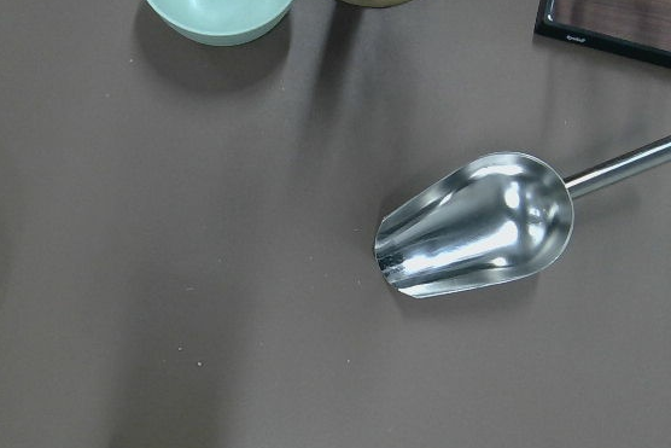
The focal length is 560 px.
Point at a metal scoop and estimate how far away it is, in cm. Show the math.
Position in the image: (492, 225)
Edge pixels: (511, 152), (542, 268)
Size in pixels = √((542 - 511)² + (268 - 152)²) = 120 px
Actual size ≈ 9.1 cm
Distance from the camera = focal length · actual size / size in pixels = 560 · 9.1 / 120 = 42.5 cm
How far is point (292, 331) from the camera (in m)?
0.444
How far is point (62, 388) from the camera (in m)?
0.434
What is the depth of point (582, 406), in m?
0.439
